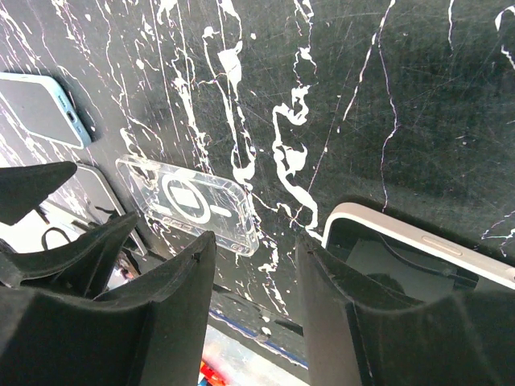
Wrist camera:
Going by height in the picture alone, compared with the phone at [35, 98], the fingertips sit lower.
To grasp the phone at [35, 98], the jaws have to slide left.
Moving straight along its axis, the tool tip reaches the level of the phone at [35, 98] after 8.0 inches.
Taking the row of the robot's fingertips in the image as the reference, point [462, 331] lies below it.
